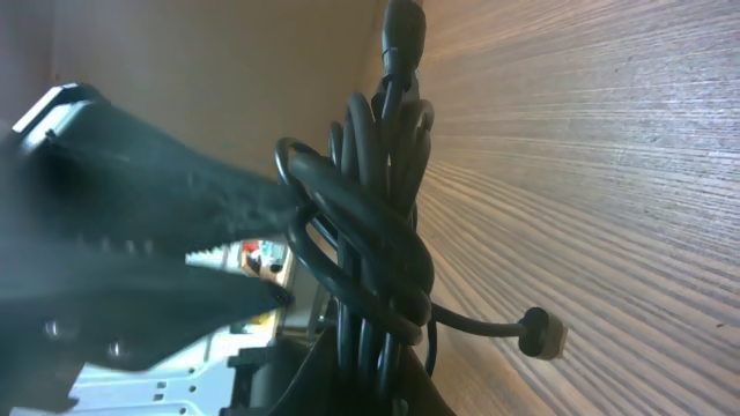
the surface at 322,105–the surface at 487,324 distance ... 68 centimetres
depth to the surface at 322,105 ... 85 centimetres
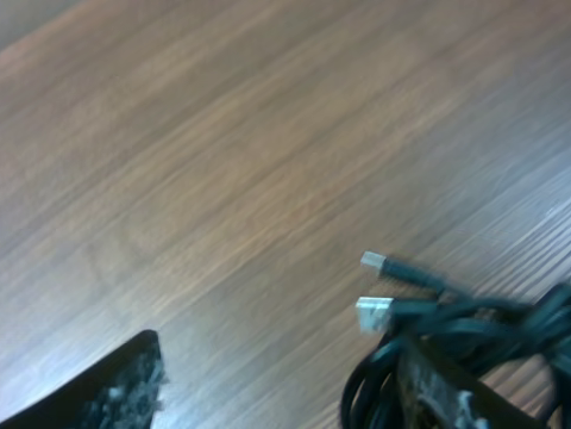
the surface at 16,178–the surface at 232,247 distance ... 24 centimetres
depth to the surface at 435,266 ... 30 centimetres
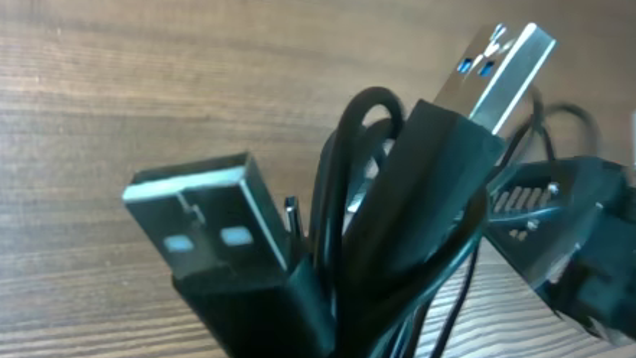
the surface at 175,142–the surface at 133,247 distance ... 7 centimetres
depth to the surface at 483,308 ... 41 centimetres
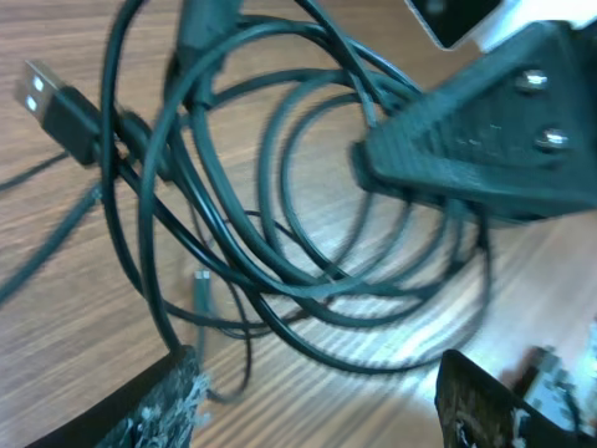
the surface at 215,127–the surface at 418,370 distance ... 29 centimetres
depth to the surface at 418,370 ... 38 centimetres
